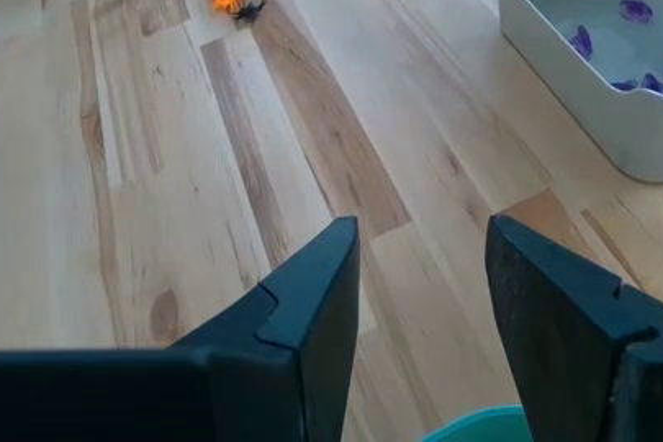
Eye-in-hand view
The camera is 28.4 cm above the table.
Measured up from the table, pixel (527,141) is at 0.0 cm.
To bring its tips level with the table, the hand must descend 18.5 cm.
